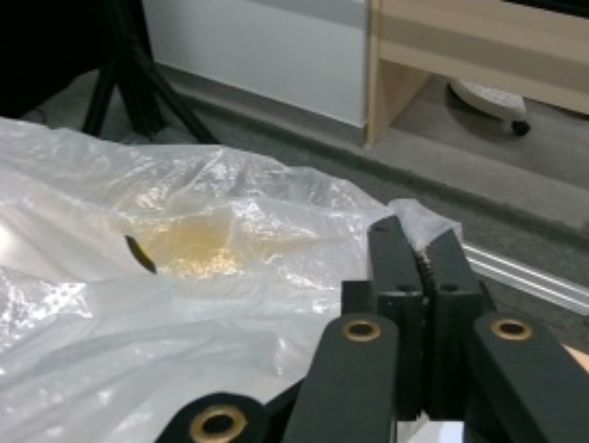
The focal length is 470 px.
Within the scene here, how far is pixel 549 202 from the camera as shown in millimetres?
1412

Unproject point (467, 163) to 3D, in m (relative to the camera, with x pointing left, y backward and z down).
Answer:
(-0.605, -1.581, -0.205)

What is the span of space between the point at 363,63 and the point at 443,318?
4.891ft

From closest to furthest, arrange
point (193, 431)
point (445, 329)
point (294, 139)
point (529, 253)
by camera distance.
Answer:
point (193, 431)
point (445, 329)
point (529, 253)
point (294, 139)

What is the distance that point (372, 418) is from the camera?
56 millimetres

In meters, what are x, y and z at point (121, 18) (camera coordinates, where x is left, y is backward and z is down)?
(0.501, -1.475, -0.599)

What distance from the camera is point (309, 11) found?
144.4 centimetres

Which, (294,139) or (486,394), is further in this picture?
(294,139)

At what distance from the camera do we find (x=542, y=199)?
1419 mm

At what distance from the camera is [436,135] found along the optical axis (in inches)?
67.30

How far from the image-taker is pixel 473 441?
73 mm

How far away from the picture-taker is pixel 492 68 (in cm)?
125.0

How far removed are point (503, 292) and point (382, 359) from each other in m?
1.261

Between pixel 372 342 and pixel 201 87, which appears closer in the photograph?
pixel 372 342

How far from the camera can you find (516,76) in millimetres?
1225

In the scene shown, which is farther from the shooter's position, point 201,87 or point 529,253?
point 201,87

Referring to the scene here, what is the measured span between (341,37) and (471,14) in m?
0.404

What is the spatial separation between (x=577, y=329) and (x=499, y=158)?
2.293 feet

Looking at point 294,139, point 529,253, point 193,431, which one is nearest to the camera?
point 193,431

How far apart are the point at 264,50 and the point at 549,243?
1.121m

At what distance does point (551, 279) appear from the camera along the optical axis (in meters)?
1.201

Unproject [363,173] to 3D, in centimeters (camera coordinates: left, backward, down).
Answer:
(-23.8, -158.2, -16.1)

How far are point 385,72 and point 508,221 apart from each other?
0.633m
